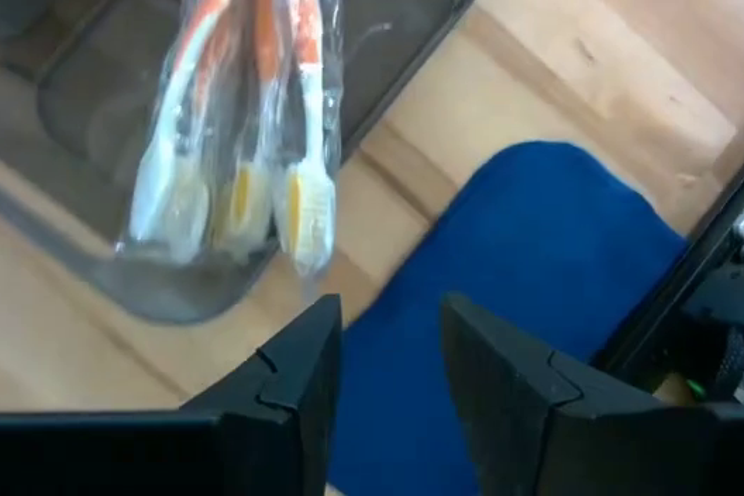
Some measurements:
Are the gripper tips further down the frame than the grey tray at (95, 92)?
Yes.
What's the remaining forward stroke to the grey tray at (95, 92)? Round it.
11 centimetres.
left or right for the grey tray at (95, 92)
Left.
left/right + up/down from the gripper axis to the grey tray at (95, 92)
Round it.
Left: 12 centimetres; up: 5 centimetres.
